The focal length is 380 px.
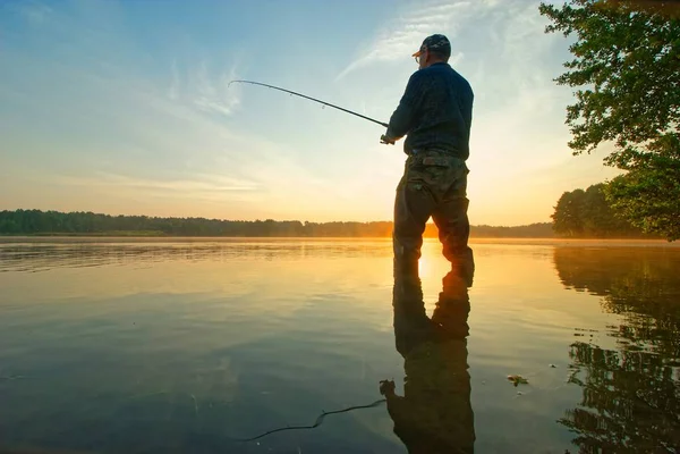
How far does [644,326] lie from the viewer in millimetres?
4508

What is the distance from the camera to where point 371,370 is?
114 inches

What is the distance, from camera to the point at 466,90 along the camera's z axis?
197 inches

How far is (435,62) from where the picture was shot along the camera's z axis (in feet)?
16.7

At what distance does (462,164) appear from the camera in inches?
192

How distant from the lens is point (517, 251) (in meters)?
29.3

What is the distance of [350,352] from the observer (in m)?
3.39

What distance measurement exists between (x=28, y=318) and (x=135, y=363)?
111 inches

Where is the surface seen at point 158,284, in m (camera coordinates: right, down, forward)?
(-3.86, 1.21, 8.09)

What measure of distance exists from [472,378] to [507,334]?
1617mm

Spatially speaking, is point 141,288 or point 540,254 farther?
point 540,254

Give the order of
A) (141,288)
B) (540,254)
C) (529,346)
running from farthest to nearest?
(540,254) > (141,288) > (529,346)

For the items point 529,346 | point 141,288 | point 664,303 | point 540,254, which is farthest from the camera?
point 540,254

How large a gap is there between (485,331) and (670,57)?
14.8 meters

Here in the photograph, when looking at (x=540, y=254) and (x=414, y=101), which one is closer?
(x=414, y=101)

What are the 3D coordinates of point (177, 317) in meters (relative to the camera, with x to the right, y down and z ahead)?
(-2.11, 1.17, 4.96)

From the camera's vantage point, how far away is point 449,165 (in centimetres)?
465

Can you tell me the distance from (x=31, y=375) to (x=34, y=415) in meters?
0.89

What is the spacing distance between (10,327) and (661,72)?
19.1 m

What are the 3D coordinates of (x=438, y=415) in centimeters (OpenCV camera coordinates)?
(54, 104, 210)

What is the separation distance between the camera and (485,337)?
3.92m

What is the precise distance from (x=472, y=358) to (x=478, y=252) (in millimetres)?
26462

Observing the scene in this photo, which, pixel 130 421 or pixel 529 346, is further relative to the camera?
pixel 529 346
